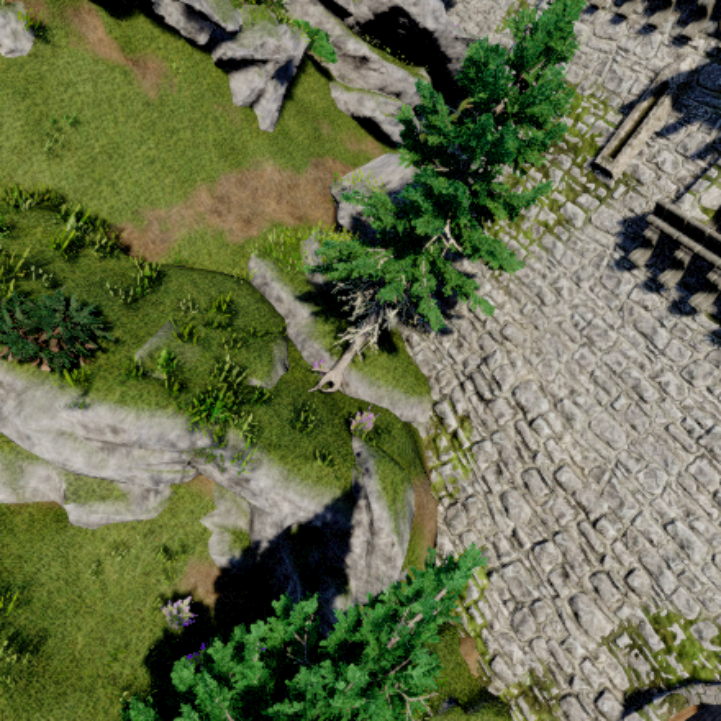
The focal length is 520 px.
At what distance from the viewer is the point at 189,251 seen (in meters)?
15.5

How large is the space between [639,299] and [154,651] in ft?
39.8

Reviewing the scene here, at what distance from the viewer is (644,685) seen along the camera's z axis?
10327mm

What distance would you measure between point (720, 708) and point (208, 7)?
25642 mm

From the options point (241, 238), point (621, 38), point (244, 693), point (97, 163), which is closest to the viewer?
point (244, 693)

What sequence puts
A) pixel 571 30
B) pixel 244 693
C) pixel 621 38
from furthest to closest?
pixel 621 38 → pixel 571 30 → pixel 244 693

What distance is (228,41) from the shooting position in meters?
17.0

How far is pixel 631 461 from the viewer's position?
11052 mm

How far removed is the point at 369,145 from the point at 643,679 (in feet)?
69.0

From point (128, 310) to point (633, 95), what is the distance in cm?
1298

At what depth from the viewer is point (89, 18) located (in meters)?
15.0

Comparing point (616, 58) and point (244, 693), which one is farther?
point (616, 58)

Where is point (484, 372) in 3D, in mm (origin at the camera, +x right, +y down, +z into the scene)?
(3315, 316, 13680)

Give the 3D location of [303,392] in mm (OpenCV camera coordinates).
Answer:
(-1374, 794, 13379)

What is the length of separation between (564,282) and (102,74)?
13896 millimetres

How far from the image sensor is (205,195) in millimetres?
16347

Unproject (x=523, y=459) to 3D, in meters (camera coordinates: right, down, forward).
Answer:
(4.02, 2.41, 12.59)

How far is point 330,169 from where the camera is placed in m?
20.4

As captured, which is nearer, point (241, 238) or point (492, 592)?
point (492, 592)

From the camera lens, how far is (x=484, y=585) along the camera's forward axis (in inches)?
500

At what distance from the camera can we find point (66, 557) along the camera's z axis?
1023 centimetres

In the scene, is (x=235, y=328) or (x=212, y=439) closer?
(x=212, y=439)

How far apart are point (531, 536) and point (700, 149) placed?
30.8ft
